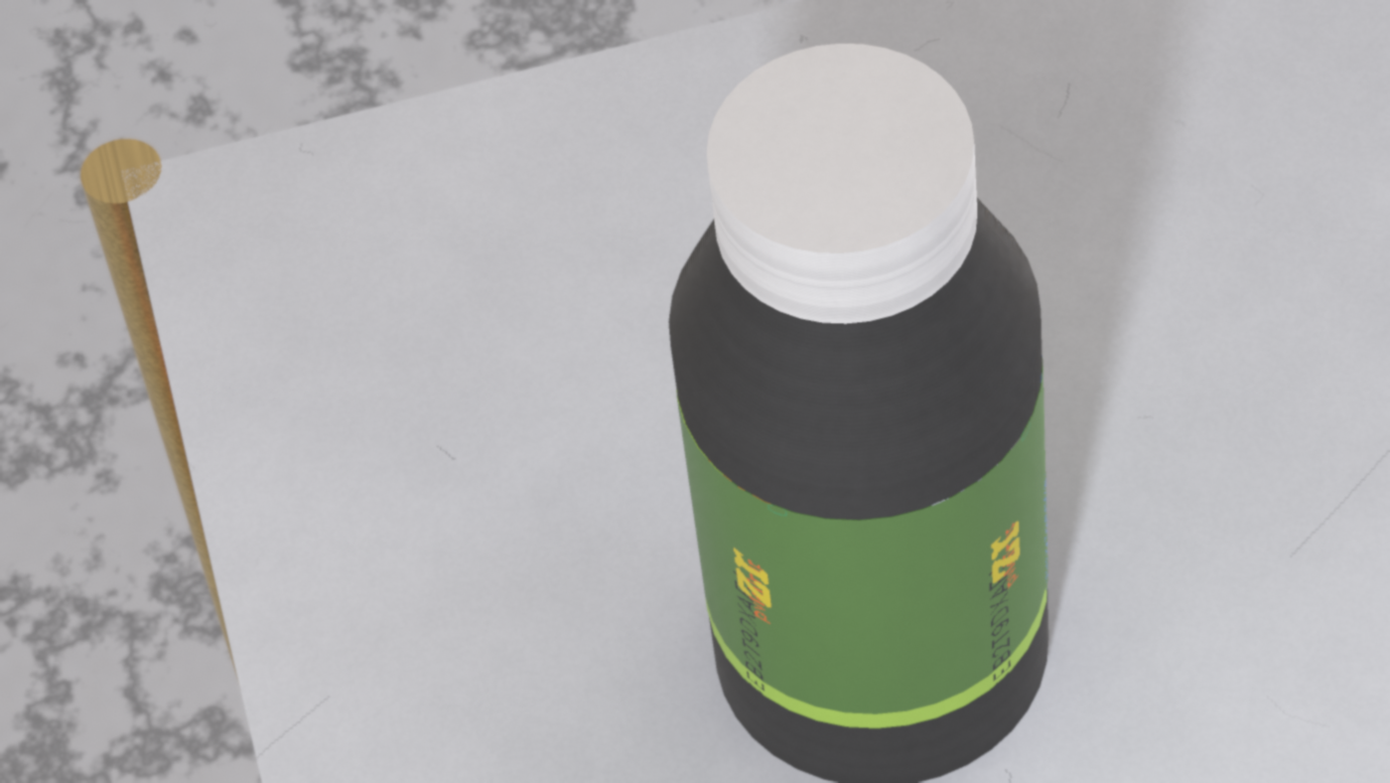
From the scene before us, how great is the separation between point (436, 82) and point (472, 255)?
5.651 ft

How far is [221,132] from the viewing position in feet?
7.610

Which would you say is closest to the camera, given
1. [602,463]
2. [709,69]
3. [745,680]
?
[745,680]

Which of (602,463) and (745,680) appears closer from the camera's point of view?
(745,680)

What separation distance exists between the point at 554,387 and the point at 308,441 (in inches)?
1.37

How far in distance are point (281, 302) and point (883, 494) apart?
13.6 centimetres

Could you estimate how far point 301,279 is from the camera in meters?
0.615

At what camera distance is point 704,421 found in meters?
0.509

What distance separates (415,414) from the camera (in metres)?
0.600

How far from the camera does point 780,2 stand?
234.1 cm

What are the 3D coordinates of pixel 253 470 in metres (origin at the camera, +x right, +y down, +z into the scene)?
(-0.060, 0.011, 0.596)

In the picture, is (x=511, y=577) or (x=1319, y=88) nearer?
(x=511, y=577)

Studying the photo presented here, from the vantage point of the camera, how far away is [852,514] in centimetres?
50.8

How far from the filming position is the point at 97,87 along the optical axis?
234.5cm

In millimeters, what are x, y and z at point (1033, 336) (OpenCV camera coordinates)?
(40, -6, 508)

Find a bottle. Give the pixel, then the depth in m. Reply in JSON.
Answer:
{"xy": [863, 423], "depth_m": 0.498}

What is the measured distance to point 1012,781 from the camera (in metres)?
0.559
